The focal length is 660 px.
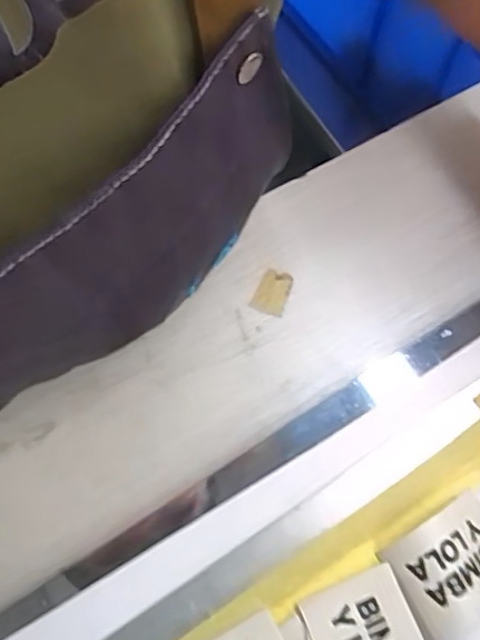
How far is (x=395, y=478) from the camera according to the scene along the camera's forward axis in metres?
0.291

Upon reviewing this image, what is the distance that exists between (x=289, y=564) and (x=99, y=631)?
79 millimetres

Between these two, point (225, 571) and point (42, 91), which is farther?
point (225, 571)

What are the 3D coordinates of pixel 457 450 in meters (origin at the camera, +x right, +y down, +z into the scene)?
(0.099, 0.059, 0.298)

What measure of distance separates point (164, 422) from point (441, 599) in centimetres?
14.2

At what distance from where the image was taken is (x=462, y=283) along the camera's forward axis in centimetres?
34.4

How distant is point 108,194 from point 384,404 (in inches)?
6.82

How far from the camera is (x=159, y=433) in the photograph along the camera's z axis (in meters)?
0.316

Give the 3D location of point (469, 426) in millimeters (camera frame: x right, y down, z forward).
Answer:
(106, 49, 303)

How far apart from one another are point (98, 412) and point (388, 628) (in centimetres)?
15.6

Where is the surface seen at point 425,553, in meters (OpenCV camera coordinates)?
(0.076, 0.095, 0.271)

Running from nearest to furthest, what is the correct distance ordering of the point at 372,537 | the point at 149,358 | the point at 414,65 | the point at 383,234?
the point at 372,537 → the point at 149,358 → the point at 383,234 → the point at 414,65

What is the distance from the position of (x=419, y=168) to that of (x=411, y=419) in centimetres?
15.7

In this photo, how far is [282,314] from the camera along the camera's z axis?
338 mm

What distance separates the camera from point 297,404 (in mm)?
320

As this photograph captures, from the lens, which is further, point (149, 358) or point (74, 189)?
point (149, 358)

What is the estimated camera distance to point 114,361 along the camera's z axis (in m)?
0.322

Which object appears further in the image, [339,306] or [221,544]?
[339,306]

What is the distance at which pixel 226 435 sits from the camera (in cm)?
31.8

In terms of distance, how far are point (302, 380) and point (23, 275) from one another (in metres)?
0.165

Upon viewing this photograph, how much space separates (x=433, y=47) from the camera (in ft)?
1.905

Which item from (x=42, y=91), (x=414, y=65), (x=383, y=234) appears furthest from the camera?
(x=414, y=65)

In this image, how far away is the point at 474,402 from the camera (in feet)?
1.006
